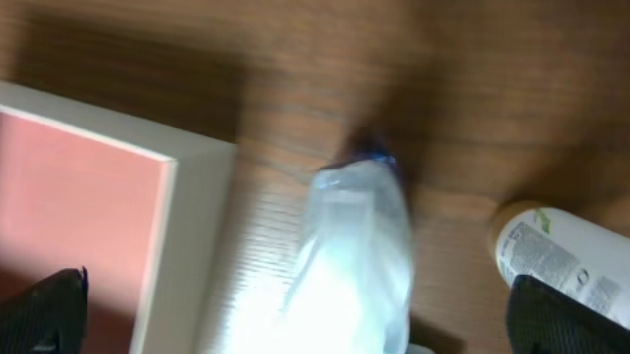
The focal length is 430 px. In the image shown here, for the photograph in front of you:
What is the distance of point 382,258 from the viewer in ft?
0.608

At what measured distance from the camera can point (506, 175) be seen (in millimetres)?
259

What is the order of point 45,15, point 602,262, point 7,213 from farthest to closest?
1. point 7,213
2. point 45,15
3. point 602,262

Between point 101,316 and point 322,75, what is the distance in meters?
0.241

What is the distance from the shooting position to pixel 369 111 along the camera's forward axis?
26.5 cm

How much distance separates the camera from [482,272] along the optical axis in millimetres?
270

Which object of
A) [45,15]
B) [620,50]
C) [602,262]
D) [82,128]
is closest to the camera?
[602,262]

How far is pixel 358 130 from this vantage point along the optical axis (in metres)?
0.268

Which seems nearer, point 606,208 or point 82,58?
point 606,208

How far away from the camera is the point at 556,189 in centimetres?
25.6

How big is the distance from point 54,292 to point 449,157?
22.6 centimetres

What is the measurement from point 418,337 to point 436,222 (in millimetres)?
76

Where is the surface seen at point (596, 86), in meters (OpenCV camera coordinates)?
(0.158, -0.051, 0.244)

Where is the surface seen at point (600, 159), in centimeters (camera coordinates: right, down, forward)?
(16.2, -1.1, 25.0)

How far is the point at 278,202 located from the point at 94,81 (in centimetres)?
15.5

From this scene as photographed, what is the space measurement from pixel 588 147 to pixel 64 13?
1.143 feet

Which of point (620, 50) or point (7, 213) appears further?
point (7, 213)

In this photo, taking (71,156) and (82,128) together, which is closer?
(82,128)

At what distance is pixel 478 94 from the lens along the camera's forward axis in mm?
254

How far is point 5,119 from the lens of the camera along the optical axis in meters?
0.307

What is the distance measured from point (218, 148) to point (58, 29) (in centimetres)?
15.6

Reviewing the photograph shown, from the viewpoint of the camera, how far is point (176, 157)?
19.7 cm

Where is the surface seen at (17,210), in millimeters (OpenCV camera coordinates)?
(-227, 26, 316)
